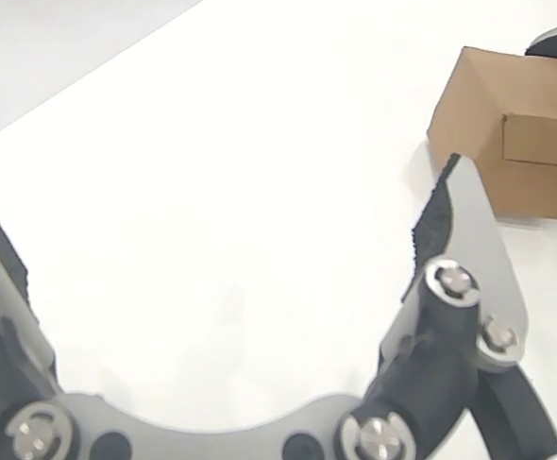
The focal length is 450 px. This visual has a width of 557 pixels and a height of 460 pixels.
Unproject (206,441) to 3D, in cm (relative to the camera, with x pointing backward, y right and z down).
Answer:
(-6.5, -1.0, 2.8)

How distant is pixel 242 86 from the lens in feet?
1.28

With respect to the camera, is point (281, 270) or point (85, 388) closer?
point (85, 388)

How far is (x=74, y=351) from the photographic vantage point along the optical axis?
24.6 cm

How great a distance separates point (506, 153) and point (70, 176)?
0.946 ft

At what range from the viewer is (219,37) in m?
0.43

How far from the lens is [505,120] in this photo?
272 mm

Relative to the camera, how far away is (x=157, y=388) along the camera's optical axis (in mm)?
245

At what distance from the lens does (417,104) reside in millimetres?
407

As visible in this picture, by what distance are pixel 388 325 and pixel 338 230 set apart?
2.66 inches

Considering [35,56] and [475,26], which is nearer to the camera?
[475,26]

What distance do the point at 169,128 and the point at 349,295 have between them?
18.3 cm

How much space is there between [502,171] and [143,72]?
0.961 ft

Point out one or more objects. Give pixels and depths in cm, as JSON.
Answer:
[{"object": "carton", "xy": [524, 145], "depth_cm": 28.3}]

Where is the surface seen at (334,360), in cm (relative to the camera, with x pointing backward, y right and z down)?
(-27.0, 3.0, 7.0)

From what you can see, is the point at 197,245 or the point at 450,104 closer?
the point at 197,245

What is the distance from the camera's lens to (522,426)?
0.283ft

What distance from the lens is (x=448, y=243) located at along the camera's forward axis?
0.331ft
